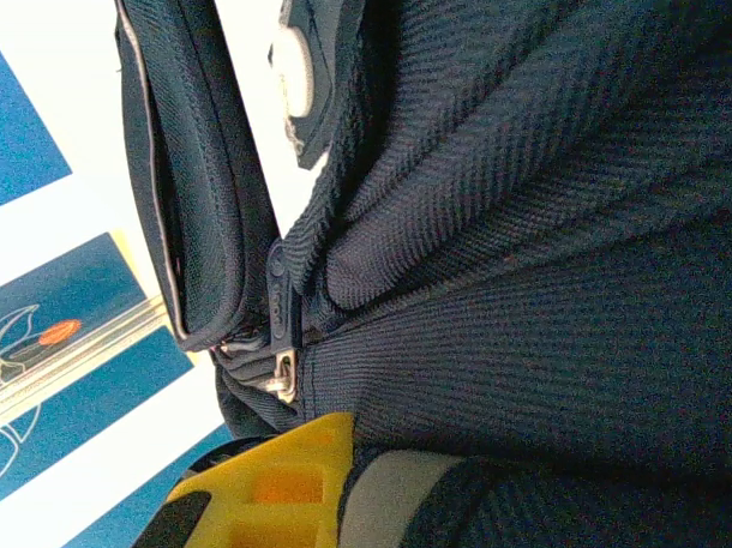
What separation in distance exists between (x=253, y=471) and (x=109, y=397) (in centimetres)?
82.5

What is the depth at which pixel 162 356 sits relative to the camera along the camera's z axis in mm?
808

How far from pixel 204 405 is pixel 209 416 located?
0.020 meters

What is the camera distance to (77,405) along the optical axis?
0.751 metres

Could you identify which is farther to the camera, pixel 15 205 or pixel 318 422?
pixel 15 205

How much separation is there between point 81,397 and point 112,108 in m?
0.522

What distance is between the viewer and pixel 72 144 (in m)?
0.455

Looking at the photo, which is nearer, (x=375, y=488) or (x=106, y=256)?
(x=375, y=488)

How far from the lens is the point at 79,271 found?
0.621 meters

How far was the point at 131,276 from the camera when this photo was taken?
71.3 cm

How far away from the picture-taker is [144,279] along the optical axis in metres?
0.749

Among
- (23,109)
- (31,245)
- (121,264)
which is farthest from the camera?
(121,264)

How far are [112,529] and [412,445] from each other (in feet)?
2.671

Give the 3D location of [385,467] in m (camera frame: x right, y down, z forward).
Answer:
(0.003, 0.028, 0.069)

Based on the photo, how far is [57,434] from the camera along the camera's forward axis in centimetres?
73.0

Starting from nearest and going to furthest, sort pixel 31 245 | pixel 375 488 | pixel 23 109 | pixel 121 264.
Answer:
1. pixel 375 488
2. pixel 23 109
3. pixel 31 245
4. pixel 121 264

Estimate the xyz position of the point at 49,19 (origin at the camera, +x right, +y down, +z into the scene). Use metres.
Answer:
(-0.242, -0.195, 0.352)

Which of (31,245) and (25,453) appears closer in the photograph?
(31,245)

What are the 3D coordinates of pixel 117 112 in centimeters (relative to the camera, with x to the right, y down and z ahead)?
(-24.6, -16.0, 45.8)

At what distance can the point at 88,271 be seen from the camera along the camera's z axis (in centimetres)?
63.3

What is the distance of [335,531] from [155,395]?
0.825 m

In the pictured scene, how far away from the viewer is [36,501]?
0.692 meters

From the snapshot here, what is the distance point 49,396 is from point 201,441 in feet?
0.829
